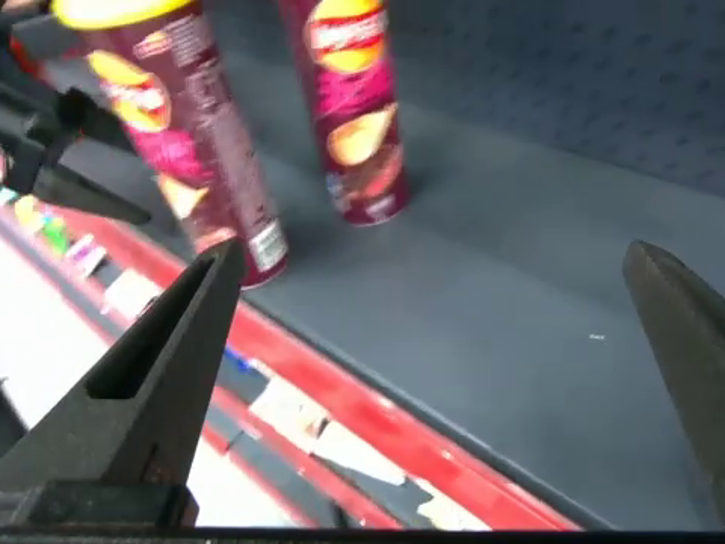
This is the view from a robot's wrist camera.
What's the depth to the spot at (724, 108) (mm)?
around 342 mm
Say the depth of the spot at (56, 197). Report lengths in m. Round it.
around 0.38 m
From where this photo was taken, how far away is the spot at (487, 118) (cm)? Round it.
around 48 cm
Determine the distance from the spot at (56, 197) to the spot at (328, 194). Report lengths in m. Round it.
around 0.21 m
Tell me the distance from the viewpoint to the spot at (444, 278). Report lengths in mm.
around 361 mm
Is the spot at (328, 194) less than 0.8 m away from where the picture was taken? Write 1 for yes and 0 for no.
1
